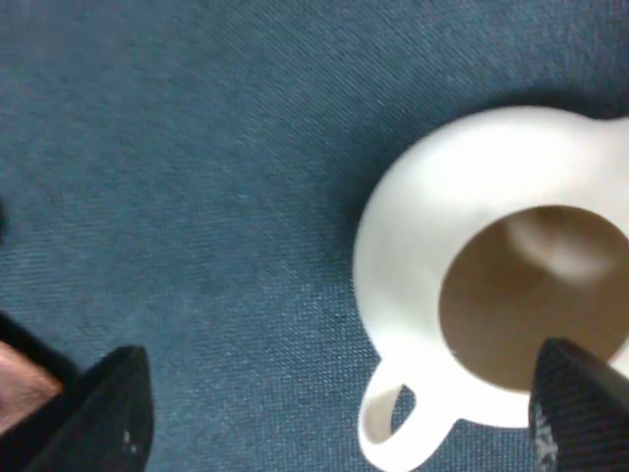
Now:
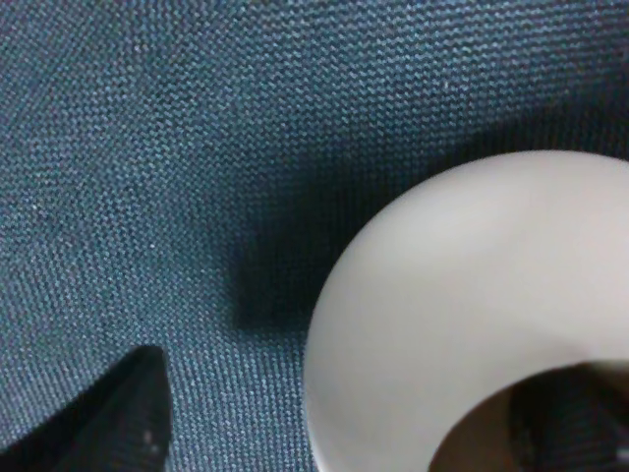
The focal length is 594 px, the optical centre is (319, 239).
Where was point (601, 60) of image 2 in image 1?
[552, 61]
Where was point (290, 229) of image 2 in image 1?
[340, 183]
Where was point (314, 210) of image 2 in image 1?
[357, 169]
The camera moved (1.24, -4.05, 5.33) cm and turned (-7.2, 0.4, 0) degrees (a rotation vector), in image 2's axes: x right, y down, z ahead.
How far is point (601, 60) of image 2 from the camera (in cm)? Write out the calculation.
Match in image 1: (552, 61)
Lens distortion: small
Without the rotation = (552, 61) rotated by (7.2, -0.4, 0) degrees = (558, -23)
Disparity in y = -23 - 60 = -83 px
Pixels from centre = -23 - 239 = -262 px
Depth = (focal length * move down - pixels from centre * move ahead) / disparity = (594 * (-4.05) - (-262) * 5.33) / (-83) = (-2405.7 - (-1396.46)) / (-83) = -1009.24 / (-83) = 12.2 cm
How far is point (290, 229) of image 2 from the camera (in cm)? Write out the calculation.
Match in image 1: (340, 183)
Lens distortion: small
Without the rotation = (340, 183) rotated by (7.2, -0.4, 0) degrees = (336, 106)
Disparity in y = 106 - 229 = -123 px
Pixels from centre = 106 - 239 = -133 px
Depth = (focal length * move down - pixels from centre * move ahead) / disparity = (594 * (-4.05) - (-133) * 5.33) / (-123) = (-2405.7 - (-708.89)) / (-123) = -1696.81 / (-123) = 13.8 cm
